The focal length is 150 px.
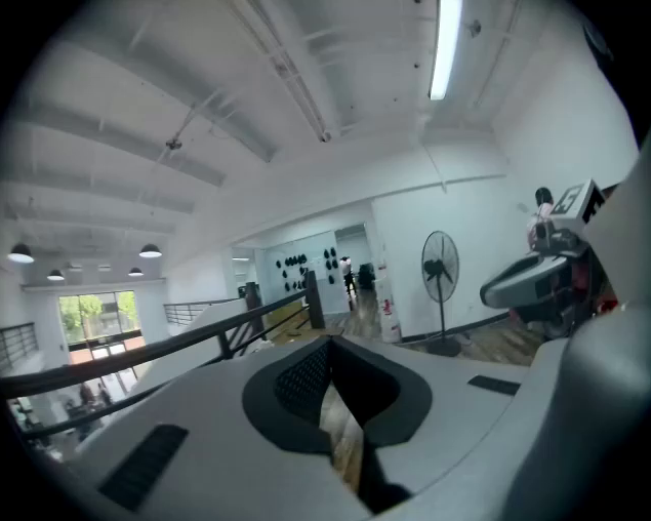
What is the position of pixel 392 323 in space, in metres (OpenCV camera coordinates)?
(0.981, 0.934, 2.093)

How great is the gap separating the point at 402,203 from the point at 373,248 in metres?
1.999

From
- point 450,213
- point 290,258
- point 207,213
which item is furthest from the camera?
point 290,258

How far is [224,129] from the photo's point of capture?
163.6 centimetres

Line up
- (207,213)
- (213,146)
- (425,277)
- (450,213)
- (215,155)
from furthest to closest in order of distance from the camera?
(207,213), (215,155), (213,146), (450,213), (425,277)

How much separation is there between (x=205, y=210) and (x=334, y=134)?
361.8 cm

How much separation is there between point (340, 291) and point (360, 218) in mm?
2069

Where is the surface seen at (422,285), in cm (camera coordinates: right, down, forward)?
(134.0, 34.8, 191.5)

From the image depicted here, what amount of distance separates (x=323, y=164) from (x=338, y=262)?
2.590 meters

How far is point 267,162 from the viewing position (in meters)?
2.641

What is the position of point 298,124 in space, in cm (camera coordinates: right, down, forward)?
(-44.0, -221.5, 203.0)

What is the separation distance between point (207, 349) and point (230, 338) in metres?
0.429

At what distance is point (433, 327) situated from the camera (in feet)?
6.102

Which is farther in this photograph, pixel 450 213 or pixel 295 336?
pixel 450 213

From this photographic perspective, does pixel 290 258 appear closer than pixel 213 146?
No

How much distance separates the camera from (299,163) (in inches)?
96.84

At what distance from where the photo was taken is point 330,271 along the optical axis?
4.364 metres

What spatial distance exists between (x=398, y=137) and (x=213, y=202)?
13.701 feet

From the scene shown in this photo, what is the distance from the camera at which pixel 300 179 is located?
245.5 centimetres

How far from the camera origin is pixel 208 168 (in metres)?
2.611

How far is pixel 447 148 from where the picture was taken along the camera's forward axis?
1.635 meters

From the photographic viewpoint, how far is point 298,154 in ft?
8.087

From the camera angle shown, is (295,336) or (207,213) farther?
(207,213)
